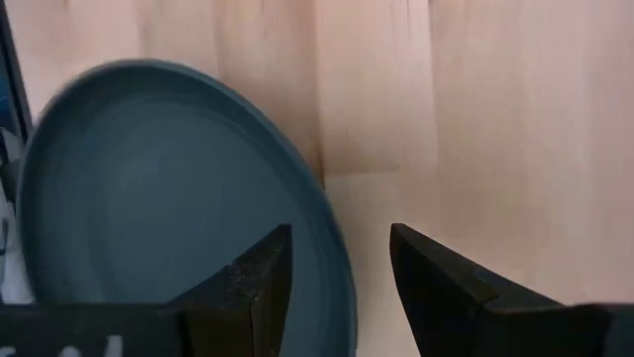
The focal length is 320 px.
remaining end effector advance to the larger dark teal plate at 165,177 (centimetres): 6
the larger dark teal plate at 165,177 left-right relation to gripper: left
